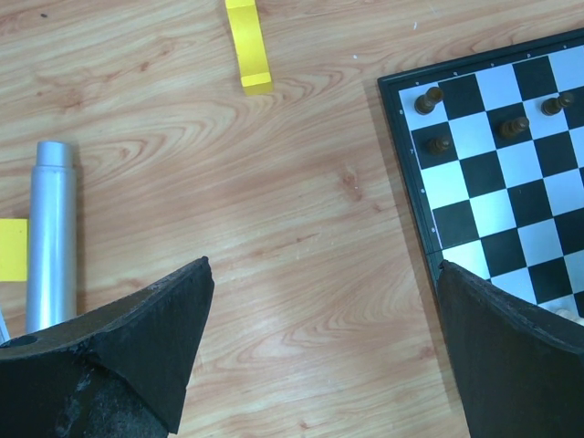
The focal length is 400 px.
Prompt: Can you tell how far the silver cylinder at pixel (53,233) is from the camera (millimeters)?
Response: About 328 millimeters.

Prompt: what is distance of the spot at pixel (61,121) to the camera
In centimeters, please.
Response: About 36.0 centimeters.

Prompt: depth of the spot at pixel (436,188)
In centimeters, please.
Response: About 33.4 centimeters.

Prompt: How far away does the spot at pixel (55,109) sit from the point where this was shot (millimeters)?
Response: About 360 millimeters.

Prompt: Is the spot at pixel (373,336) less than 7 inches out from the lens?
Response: No.

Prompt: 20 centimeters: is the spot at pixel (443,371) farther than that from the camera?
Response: Yes.

